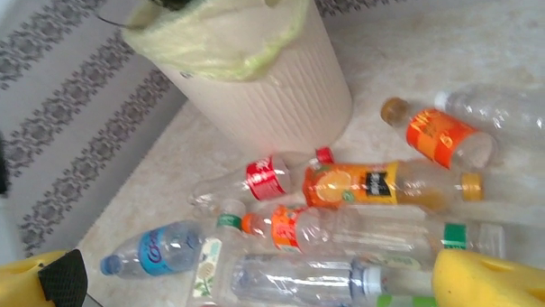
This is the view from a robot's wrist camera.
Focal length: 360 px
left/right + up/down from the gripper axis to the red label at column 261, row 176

8 mm right, then 209 mm down

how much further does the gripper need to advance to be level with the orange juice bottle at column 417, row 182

roughly 259 mm

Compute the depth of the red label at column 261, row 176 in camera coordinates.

roughly 516 mm

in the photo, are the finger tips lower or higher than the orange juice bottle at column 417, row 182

lower

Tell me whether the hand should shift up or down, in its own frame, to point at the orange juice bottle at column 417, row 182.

down

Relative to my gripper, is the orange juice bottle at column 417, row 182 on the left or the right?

right

